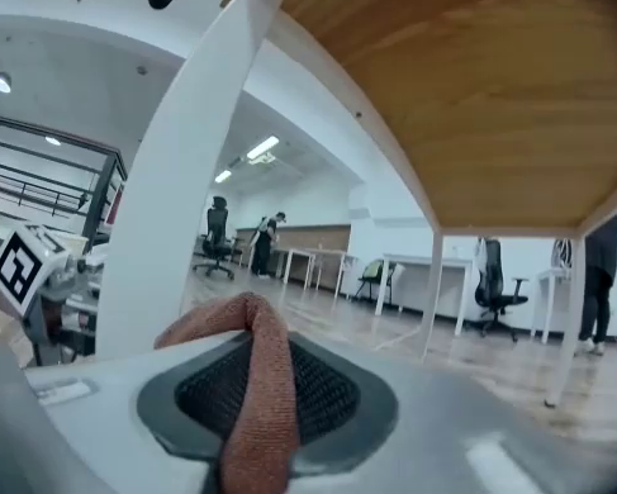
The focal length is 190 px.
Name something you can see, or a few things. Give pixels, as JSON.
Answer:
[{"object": "rust-coloured cloth", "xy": [259, 417]}]

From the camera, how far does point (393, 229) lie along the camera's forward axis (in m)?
3.15

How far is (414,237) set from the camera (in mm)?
2897

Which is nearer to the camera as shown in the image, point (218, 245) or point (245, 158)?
point (218, 245)

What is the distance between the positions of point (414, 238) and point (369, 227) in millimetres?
789

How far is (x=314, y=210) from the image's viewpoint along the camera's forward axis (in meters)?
4.41

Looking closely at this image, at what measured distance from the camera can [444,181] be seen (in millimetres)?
531

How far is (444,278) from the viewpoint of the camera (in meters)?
2.49

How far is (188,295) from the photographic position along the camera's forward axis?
1.21 m

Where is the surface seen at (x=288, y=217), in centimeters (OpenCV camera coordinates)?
(-52.7, -79.0, 503.7)

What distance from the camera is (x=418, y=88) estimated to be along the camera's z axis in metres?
0.26

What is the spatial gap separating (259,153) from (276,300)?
3.53 m

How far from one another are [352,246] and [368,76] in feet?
10.90

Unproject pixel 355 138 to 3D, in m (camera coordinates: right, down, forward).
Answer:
(0.873, -1.873, 3.109)

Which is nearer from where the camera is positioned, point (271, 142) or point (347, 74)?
point (347, 74)

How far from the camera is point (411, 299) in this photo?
2762 millimetres

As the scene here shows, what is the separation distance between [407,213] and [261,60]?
2976 mm

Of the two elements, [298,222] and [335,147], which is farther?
[298,222]
